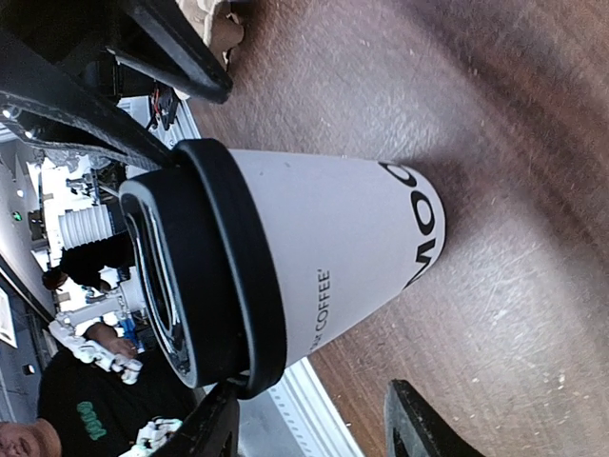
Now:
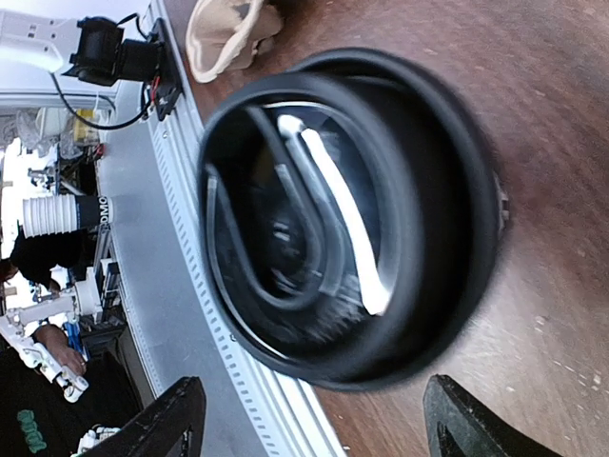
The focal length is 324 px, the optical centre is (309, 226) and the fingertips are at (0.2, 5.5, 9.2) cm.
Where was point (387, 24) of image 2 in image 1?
[325, 20]
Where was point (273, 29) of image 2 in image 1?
[236, 38]
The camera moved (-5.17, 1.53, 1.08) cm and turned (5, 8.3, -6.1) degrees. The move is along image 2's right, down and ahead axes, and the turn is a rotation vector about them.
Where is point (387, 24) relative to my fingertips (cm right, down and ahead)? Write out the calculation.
Match in image 1: (325, 20)
Lens distortion: too large to triangulate
Depth: about 17.2 cm
Right of the camera: about 4.9 cm
Down from the camera: about -12.7 cm
From the fingertips = (right, down, depth) - fingertips = (4.9, -12.7, 17.2) - (0.2, 5.5, 9.2) = (4.7, -18.2, 8.0) cm
If I closed now, would that point be between the fingertips? no
